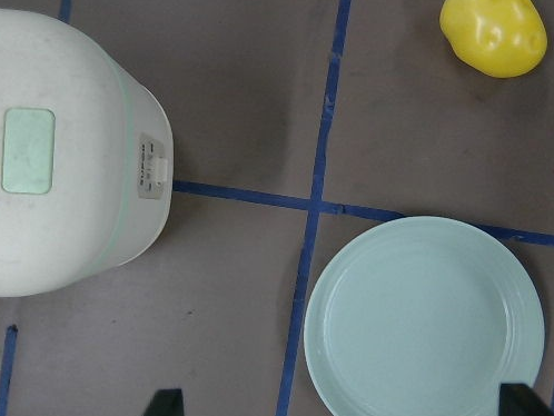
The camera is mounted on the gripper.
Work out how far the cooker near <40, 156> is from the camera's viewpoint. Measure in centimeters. It's roughly 27.6cm from the lens.
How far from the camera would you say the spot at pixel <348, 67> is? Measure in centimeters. It's roughly 45.4cm from the lens.
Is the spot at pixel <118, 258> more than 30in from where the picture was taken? no
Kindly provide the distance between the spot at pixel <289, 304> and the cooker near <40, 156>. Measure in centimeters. Estimated: 25.4cm.
